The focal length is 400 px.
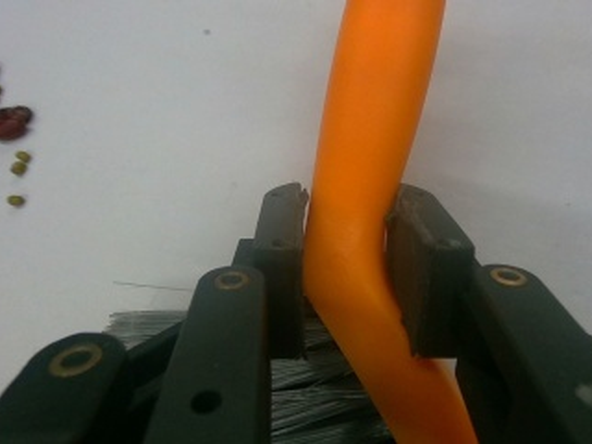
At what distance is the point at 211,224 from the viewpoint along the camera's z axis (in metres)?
0.14

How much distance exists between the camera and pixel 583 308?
10.5 centimetres

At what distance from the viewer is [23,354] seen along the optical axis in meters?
0.14

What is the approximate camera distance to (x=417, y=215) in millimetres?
82

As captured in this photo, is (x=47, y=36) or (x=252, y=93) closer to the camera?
(x=252, y=93)

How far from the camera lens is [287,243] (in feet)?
0.25

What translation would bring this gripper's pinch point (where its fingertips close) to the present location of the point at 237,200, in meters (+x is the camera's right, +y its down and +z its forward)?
(-0.034, -0.014, 0.026)

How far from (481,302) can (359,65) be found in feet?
0.17

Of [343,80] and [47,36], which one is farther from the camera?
[47,36]

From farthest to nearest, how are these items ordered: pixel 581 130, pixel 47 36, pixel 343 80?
pixel 47 36 > pixel 581 130 > pixel 343 80

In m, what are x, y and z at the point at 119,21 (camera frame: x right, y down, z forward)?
(-0.077, -0.088, 0.179)

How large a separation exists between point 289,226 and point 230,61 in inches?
4.03

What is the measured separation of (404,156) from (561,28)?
0.320ft

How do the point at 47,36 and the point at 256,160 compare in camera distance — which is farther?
the point at 47,36

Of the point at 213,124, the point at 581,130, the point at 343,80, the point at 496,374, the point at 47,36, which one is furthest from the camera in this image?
the point at 47,36

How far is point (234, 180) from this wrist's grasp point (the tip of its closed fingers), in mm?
50

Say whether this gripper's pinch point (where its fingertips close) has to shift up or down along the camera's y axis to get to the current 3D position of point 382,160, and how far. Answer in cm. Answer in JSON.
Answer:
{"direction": "up", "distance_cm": 2.0}

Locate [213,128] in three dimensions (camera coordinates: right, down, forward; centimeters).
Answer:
(-3.0, -3.4, 14.9)

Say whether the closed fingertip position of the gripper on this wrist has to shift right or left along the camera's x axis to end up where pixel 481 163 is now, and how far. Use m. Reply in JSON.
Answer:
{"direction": "right", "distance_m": 0.044}

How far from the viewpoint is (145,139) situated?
0.15 meters

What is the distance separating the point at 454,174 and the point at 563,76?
5.1cm

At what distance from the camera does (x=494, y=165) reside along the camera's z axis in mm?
123

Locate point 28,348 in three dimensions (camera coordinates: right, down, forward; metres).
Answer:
(-0.087, 0.042, 0.135)

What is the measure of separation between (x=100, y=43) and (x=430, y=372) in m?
0.18

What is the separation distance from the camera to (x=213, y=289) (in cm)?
7.0

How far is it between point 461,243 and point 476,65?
9.3 centimetres

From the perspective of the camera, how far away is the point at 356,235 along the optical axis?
0.09 metres
